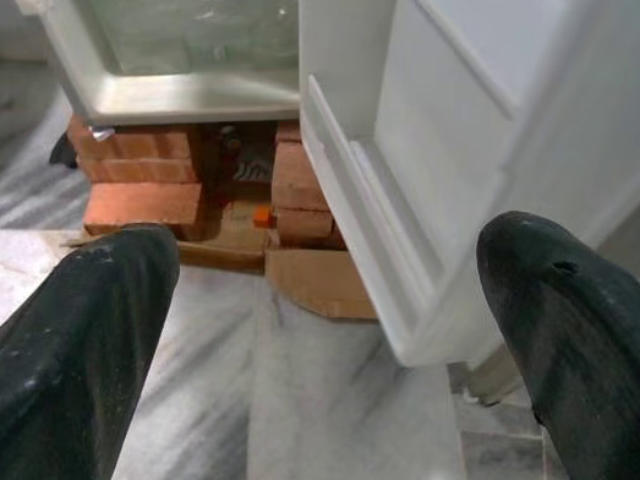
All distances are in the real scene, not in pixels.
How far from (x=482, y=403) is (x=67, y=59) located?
75.0 centimetres

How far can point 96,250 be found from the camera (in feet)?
0.250

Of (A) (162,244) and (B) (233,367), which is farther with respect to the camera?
(B) (233,367)

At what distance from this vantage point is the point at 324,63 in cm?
52.9

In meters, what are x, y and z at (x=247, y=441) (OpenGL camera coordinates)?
(-0.103, -0.288, -0.722)

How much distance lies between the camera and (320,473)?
0.705 m

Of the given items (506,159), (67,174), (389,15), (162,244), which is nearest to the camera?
(162,244)

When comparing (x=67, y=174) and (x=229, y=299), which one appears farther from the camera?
(x=67, y=174)

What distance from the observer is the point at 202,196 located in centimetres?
90.5

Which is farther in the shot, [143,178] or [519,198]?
[143,178]

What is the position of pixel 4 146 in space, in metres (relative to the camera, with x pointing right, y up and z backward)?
(-0.677, 0.200, -1.034)

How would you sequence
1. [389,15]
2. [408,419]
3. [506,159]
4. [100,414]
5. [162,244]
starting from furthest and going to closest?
1. [408,419]
2. [389,15]
3. [506,159]
4. [162,244]
5. [100,414]

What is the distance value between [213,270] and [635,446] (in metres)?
0.815

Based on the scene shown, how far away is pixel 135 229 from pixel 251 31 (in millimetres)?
722

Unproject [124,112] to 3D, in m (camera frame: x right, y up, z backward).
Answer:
(-0.302, 0.197, -0.751)

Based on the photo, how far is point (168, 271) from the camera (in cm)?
9.5

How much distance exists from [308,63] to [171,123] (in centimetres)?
32.4

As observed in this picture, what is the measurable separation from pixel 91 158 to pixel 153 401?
16.56 inches

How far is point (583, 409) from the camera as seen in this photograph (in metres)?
0.072

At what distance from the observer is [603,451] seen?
6.9 centimetres

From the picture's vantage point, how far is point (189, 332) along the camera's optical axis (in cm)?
79.4

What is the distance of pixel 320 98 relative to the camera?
53.9cm

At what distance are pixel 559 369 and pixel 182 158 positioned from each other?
834 mm
